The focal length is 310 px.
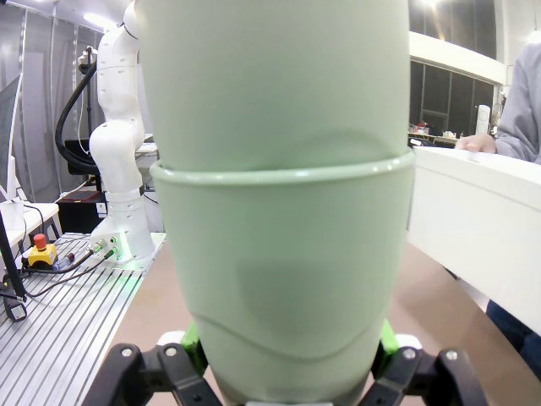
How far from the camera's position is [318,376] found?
78 millimetres

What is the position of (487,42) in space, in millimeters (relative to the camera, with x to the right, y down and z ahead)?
(4880, -3832, 4779)

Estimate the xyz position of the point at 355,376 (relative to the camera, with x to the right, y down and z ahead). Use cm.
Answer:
(2.8, 5.3, 8.6)

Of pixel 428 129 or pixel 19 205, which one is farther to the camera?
pixel 428 129

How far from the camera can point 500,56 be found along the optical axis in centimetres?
479.1

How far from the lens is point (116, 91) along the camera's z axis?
65.7cm

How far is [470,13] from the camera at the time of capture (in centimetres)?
455.3

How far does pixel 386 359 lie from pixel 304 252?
62 mm

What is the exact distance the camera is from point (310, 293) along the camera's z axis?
6.5cm

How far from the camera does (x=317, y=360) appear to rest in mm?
75

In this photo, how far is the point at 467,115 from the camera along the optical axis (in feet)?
18.473

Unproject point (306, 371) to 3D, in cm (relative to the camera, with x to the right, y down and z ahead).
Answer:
(1.0, 4.5, 7.7)

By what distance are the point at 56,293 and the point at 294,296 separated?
835 mm

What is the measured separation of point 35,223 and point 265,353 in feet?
3.455

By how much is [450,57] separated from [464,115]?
1351 millimetres

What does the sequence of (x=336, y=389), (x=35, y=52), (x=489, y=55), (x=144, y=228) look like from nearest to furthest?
(x=336, y=389), (x=144, y=228), (x=35, y=52), (x=489, y=55)

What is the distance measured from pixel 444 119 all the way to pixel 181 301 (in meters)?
6.945

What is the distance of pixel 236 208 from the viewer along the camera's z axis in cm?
5.9

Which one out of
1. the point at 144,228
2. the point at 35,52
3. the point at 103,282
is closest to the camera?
the point at 103,282

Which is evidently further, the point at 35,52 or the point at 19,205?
the point at 35,52

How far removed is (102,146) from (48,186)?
157.58 inches

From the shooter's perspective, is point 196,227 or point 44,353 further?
point 44,353

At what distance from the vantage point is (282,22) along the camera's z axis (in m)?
0.046
